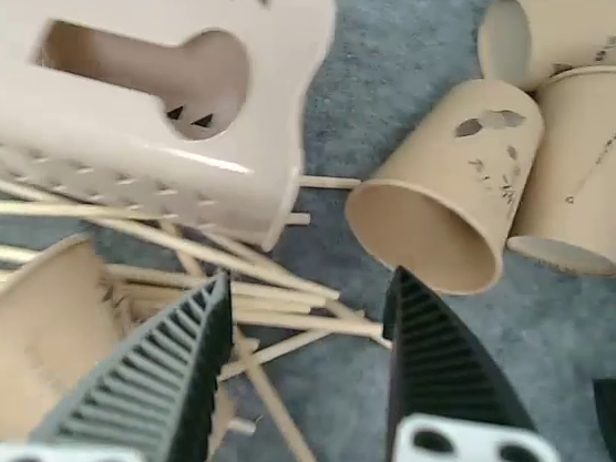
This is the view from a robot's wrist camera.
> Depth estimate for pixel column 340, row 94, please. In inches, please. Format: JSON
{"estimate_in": 11.3}
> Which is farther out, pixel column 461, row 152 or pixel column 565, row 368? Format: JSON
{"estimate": "pixel column 565, row 368"}
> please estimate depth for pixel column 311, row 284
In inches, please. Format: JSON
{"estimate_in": 9.7}
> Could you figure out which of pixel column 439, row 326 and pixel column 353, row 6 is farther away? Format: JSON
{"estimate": "pixel column 353, row 6"}
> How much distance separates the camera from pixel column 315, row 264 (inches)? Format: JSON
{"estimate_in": 10.0}
